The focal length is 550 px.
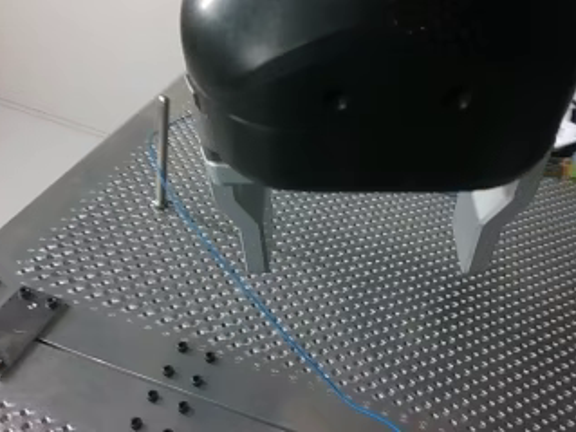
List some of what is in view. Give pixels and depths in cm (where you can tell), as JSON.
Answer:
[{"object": "slim metal upright post", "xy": [161, 150], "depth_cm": 67.0}, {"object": "blue cable", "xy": [255, 304]}, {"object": "bench", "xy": [497, 358], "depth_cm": 62.5}]

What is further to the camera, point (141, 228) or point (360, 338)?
point (141, 228)

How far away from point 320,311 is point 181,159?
32.4 centimetres

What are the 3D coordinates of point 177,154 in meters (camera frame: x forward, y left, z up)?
(0.820, 0.160, 0.090)

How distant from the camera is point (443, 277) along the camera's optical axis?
2.350ft

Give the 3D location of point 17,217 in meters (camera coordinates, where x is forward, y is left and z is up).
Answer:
(0.666, 0.315, -0.003)

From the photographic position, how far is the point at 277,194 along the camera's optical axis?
2.587 ft

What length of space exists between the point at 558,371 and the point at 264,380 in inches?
13.84

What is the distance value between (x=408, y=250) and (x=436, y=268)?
0.045 m

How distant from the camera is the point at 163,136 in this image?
2.156ft

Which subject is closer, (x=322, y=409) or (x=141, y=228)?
(x=322, y=409)

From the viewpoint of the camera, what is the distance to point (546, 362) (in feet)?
2.080

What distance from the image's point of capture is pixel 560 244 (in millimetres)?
818

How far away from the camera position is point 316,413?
1.750 feet

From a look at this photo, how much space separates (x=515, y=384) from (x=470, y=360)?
55mm

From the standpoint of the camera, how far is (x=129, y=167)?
2.541 feet

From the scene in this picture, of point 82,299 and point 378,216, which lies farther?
point 378,216

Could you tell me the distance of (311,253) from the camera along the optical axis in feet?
2.317
